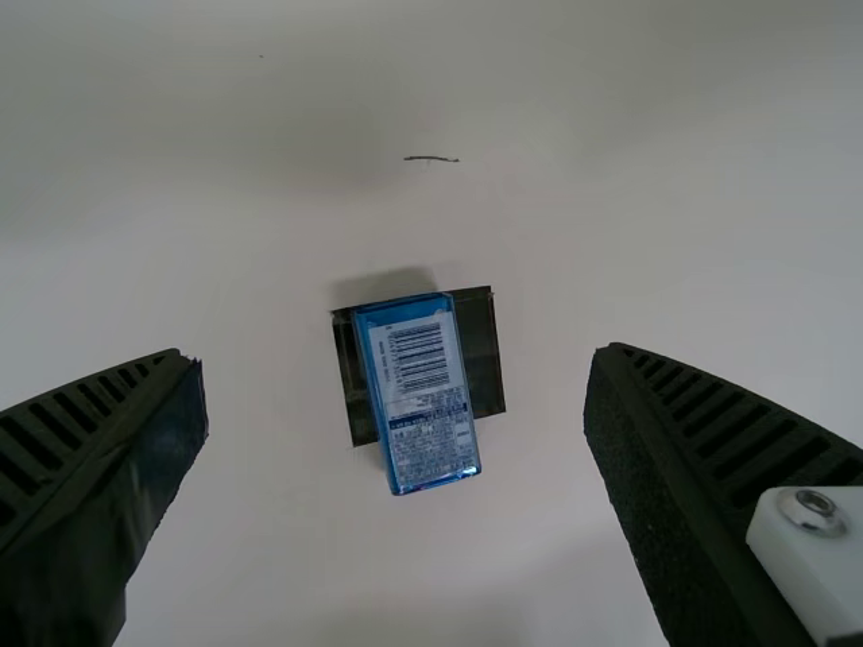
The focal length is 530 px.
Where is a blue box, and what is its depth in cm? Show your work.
Pixel: (406, 336)
Opposite edges: (400, 300), (437, 483)
Span in pixels = sqrt((437 - 400)^2 + (483 - 300)^2) = 187 px
True span ≈ 7.6 cm
Depth = focal length * true span / span in pixels = 530 * 7.6 / 187 = 21.5 cm
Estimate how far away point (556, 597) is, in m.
0.26
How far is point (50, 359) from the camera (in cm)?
19.7
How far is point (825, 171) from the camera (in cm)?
25.9
